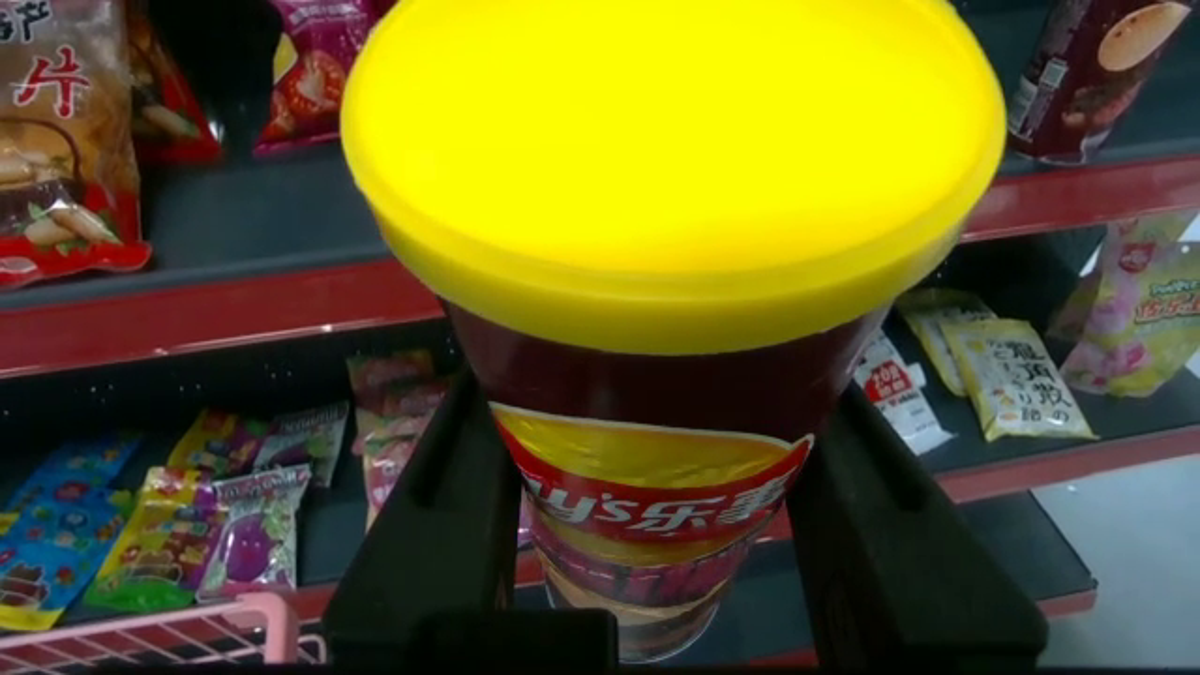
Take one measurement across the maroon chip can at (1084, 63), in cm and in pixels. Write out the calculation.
True size ≈ 7.1 cm
Opposite edges: (1042, 36), (1135, 95)
Size in pixels = √((1135 - 1042)² + (95 - 36)²) = 110 px
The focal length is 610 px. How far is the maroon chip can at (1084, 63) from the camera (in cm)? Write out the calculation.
Depth = focal length × true size / size in pixels = 610 × 7.1 / 110 = 39.4 cm
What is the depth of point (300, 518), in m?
0.701
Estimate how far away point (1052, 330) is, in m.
0.827
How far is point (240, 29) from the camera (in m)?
0.524
